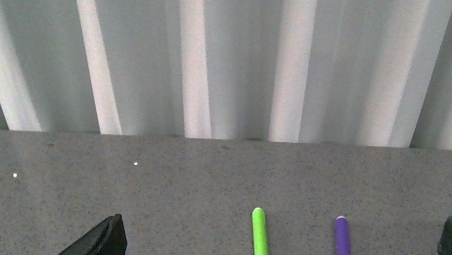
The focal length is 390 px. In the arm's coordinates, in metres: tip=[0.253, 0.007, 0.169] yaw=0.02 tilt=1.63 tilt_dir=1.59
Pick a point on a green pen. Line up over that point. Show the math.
Green pen: pixel (259, 234)
Going straight down, the gripper lands: below the picture
Error right in the picture ≈ 0.018 m
Error up in the picture ≈ 0.286 m
Picture right, in the arm's axes = (cos(yaw), sin(yaw)) = (cos(0.02), sin(0.02)) = (1.000, 0.020)
Picture up, in the arm's axes = (-sin(yaw), cos(yaw)) = (-0.020, 1.000)
Move = error right × picture right + error up × picture up = 0.018 × (1.000, 0.020) + 0.286 × (-0.020, 1.000) = (0.012, 0.286) m
Goal = tip + move = (0.253, 0.007) + (0.012, 0.286) = (0.265, 0.293) m
Distance to move = √(0.012² + 0.286²) = 0.286 m
Lined up to begin with (within 0.02 m)? 0.286 ≥ 0.02, so no
